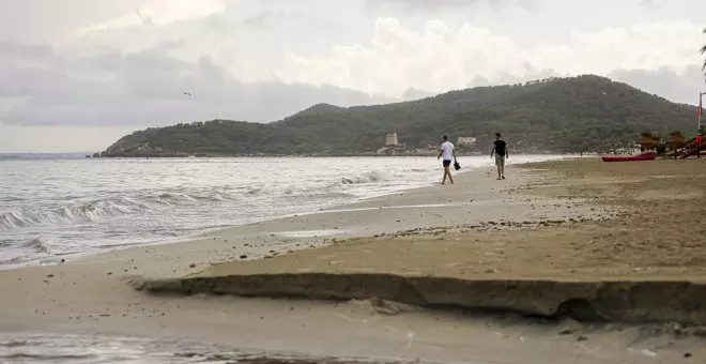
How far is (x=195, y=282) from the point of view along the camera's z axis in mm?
5961

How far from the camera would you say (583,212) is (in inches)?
414

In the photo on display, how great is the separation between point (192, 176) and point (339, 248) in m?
42.3

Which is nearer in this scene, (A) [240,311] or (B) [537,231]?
(A) [240,311]

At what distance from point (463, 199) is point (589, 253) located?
33.1 ft

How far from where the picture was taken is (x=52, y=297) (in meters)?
6.10

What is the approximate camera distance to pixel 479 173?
33656 millimetres

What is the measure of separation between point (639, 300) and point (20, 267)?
7.15 metres

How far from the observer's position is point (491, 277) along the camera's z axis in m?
5.06

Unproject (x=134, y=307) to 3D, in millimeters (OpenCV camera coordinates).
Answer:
(-1914, 1100, 5723)

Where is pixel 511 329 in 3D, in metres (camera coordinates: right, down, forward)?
(1.14, 1.06, 4.69)

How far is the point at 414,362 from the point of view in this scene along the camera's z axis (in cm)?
416

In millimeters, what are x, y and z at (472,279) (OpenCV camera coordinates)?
(923, 758, 5062)

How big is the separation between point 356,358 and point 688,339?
83.3 inches

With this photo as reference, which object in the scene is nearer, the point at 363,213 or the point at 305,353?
the point at 305,353

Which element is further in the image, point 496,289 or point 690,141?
point 690,141

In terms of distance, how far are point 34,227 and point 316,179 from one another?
23.9m

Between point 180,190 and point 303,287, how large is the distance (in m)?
22.4

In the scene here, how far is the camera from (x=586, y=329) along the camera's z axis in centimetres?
454

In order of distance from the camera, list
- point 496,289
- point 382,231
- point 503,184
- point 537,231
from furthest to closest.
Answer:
point 503,184, point 382,231, point 537,231, point 496,289

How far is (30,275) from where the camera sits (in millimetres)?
7109

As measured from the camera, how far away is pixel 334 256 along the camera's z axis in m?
6.61

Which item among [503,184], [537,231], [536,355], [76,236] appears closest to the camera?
[536,355]
